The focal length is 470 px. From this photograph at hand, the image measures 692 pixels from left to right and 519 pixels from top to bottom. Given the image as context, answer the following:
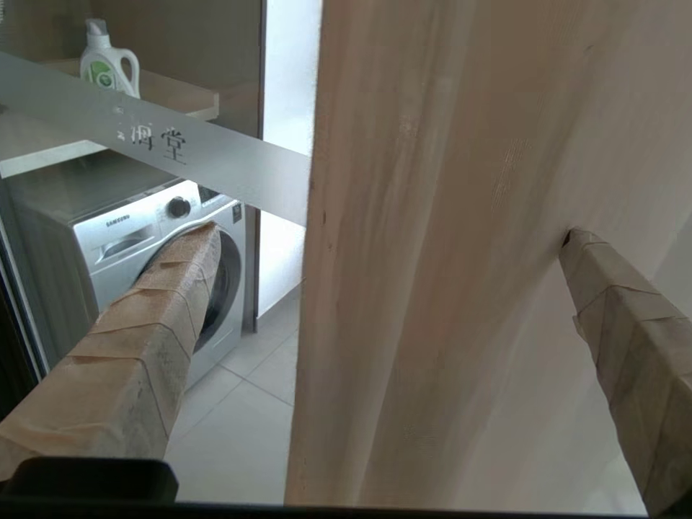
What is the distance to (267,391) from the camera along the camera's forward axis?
1.78 m

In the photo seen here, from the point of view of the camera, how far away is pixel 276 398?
5.765 ft

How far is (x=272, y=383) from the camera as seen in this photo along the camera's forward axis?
182.1 centimetres

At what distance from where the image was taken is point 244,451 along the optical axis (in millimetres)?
1573

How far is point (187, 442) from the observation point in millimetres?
1578

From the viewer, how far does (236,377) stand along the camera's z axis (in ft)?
5.98

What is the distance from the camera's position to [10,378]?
1.05 metres

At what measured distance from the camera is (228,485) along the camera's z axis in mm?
1474

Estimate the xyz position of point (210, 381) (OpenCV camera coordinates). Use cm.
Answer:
(-51.9, 47.0, 179.0)

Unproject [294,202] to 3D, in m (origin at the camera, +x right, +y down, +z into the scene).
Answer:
(-0.048, -0.053, 0.441)

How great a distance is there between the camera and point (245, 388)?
178.9 centimetres
